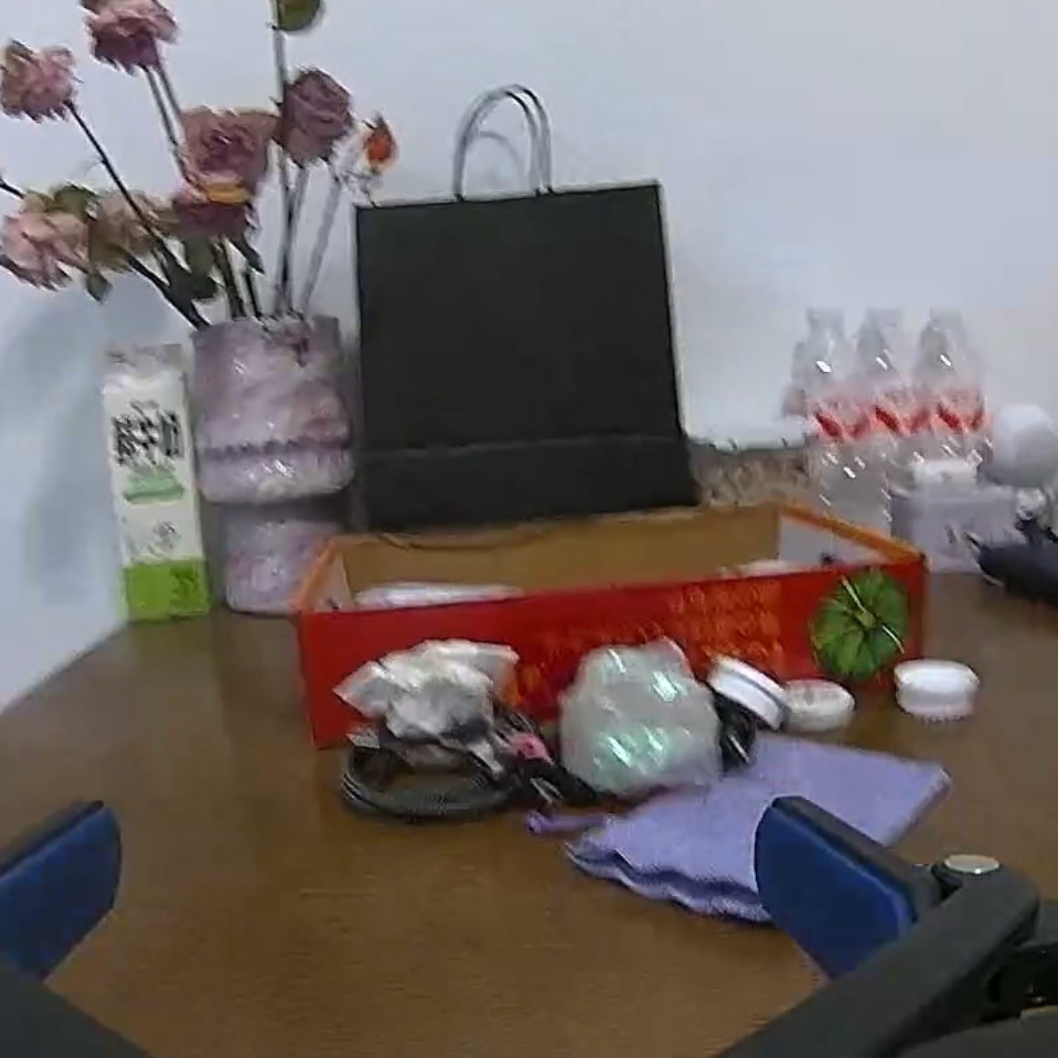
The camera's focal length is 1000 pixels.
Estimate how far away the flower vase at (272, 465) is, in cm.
81.8
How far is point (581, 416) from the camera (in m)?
0.77
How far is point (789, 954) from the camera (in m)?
0.27
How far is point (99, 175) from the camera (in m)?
0.86
